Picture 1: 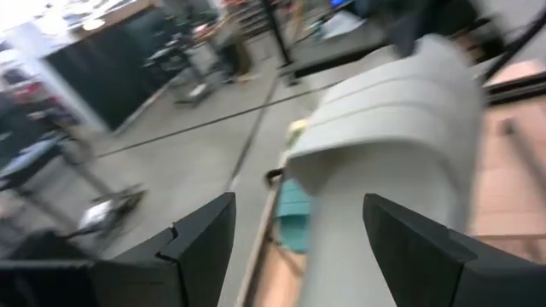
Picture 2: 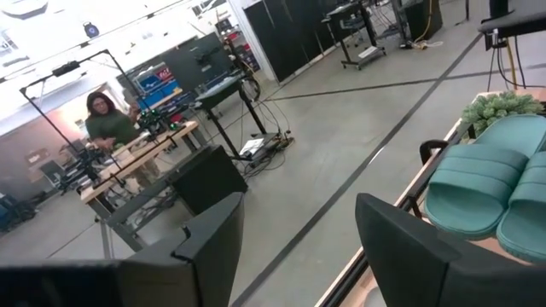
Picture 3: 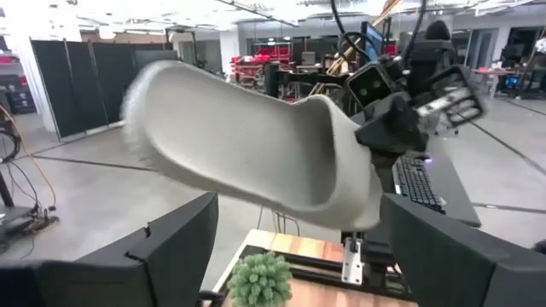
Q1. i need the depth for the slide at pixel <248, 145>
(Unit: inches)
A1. 8.9 inches

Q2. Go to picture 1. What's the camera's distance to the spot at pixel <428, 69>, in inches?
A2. 6.5 inches

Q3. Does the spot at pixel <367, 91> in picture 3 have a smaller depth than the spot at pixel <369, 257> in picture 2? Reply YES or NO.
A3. NO

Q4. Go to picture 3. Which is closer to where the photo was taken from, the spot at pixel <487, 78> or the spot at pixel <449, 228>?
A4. the spot at pixel <449, 228>

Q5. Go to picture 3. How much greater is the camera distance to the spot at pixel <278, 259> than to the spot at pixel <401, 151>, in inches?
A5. 13.7 inches

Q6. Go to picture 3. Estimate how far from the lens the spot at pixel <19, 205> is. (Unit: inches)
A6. 106.1 inches

